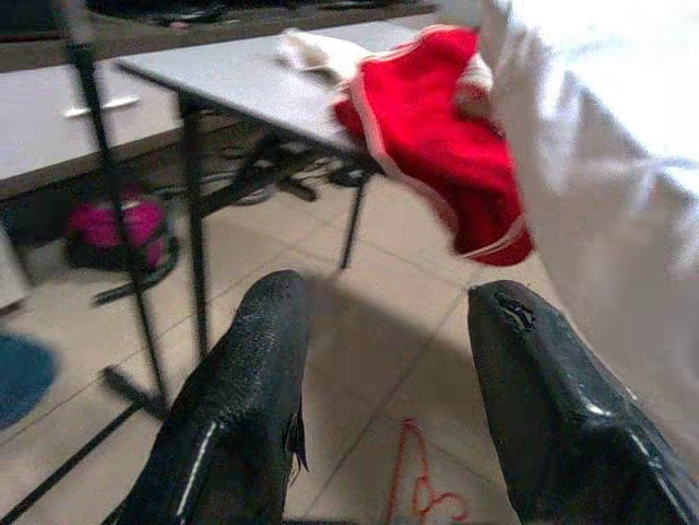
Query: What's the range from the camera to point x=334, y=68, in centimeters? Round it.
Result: 62 centimeters
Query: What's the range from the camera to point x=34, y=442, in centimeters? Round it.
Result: 89 centimeters
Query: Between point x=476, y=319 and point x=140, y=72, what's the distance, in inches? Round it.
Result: 25 inches
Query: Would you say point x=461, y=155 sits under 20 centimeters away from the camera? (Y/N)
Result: N
